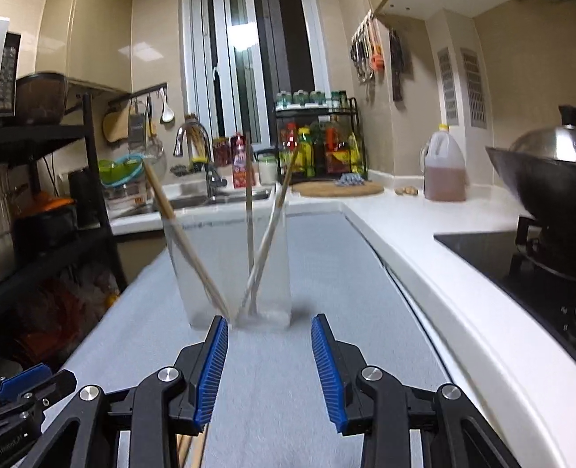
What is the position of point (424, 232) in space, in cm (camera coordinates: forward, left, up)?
(48.7, -26.7, 0.8)

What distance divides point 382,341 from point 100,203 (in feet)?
3.017

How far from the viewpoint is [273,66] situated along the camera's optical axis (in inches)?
50.45

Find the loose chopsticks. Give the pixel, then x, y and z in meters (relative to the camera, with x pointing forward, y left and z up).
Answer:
(195, 464), at (0.148, 0.070, -0.180)

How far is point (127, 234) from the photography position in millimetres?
844

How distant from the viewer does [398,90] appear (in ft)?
2.642

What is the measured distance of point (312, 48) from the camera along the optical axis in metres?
1.233

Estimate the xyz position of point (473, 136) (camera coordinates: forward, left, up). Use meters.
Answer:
(0.723, -0.633, 0.343)

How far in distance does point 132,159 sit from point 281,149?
2.381 feet

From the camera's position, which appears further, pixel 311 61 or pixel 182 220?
pixel 311 61

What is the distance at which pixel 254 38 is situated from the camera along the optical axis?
1.231 m

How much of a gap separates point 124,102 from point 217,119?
56.2 centimetres

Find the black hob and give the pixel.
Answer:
[534, 273]

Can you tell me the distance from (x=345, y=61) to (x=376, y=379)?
1.487 m

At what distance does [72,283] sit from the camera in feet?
2.430

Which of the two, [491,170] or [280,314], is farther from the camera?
[491,170]

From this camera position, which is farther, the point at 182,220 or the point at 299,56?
the point at 299,56

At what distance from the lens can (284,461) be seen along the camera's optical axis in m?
0.154

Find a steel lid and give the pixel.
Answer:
(548, 145)

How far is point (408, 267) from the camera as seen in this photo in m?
0.358
